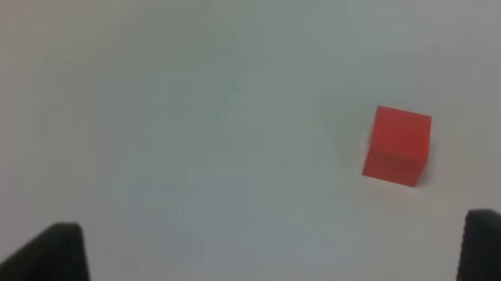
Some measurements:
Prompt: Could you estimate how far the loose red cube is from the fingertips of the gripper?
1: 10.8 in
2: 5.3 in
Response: 1

